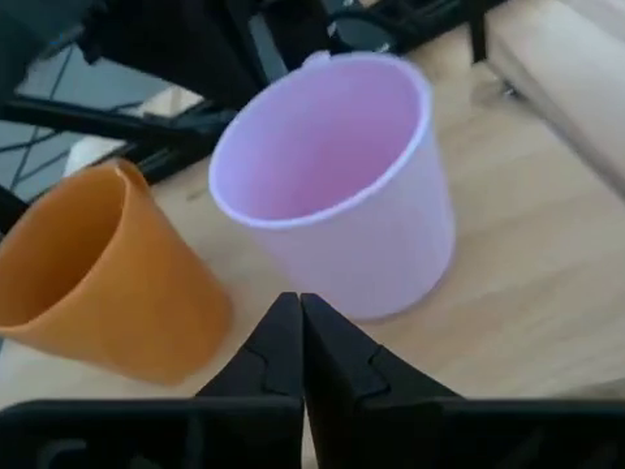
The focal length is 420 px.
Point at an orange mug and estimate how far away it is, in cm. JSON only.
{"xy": [104, 293], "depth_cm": 16.3}
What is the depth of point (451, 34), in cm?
36.3
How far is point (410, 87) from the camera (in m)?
0.158
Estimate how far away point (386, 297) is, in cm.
18.5
